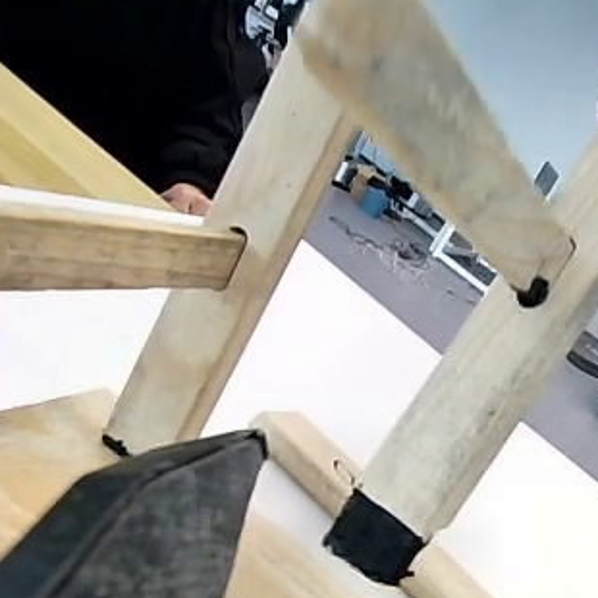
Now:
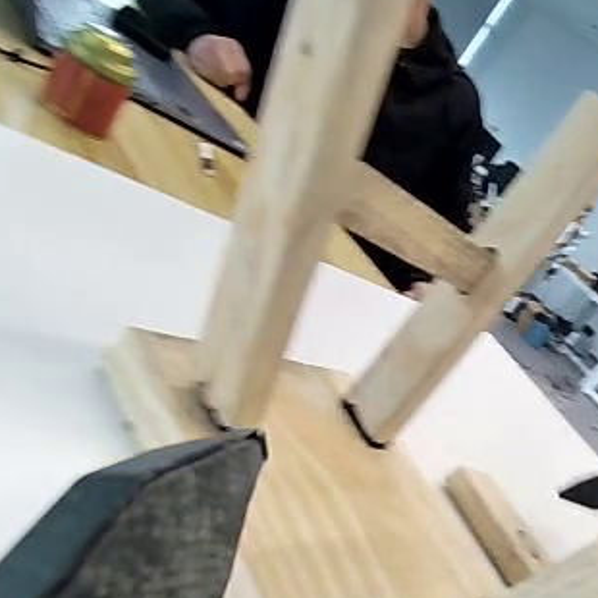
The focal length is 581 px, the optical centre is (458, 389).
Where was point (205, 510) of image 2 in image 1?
on the gripper
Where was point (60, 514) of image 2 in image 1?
on the gripper
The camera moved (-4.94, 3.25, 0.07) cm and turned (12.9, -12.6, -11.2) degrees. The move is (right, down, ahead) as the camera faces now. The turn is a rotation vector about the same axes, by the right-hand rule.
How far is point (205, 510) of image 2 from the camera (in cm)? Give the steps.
Same point in image 1: it moves with the camera, so can't triangulate
Depth ≈ 8.0 cm
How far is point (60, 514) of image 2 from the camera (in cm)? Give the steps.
Same point in image 1: it moves with the camera, so can't triangulate
Depth ≈ 6.2 cm
